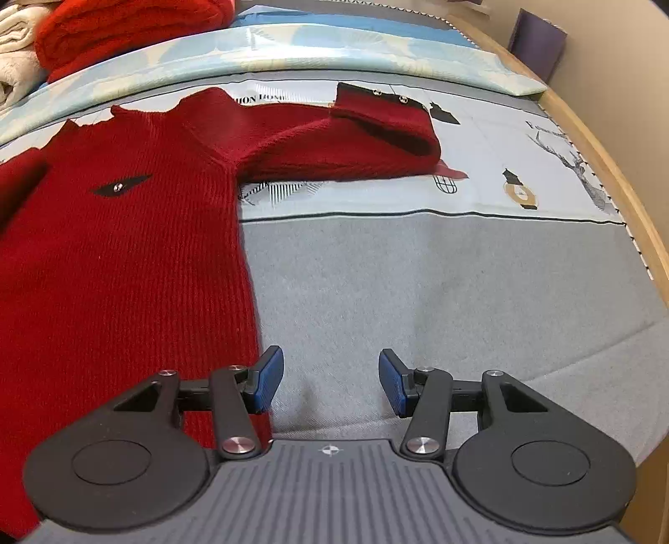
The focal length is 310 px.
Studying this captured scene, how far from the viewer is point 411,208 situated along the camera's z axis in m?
0.338

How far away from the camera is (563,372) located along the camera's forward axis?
25.7 centimetres

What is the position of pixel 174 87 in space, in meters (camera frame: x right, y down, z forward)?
(-0.285, -0.353, 0.437)

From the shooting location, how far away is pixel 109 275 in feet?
0.820

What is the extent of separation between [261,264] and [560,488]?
0.275 metres

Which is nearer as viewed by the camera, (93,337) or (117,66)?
(93,337)

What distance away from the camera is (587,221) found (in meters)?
0.379

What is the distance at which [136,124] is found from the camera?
13.95 inches

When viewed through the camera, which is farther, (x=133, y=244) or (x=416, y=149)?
(x=416, y=149)

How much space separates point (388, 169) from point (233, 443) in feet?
1.159

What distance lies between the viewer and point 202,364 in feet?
0.742

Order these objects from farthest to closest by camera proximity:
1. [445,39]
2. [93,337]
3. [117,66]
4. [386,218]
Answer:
[445,39]
[117,66]
[386,218]
[93,337]

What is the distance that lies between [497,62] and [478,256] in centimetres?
77.4

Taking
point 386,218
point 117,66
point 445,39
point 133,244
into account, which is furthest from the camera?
point 445,39

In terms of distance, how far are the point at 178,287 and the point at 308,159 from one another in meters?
0.198

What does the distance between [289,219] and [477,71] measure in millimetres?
673

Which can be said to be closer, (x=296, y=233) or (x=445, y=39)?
(x=296, y=233)

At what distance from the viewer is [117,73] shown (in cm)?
46.6

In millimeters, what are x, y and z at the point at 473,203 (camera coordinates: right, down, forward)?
(177, -97, 356)

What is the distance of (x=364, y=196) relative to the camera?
0.337 meters

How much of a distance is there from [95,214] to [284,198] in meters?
0.226

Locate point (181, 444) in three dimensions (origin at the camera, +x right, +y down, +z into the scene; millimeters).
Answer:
(-31, 34, 54)

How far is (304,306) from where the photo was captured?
0.880ft
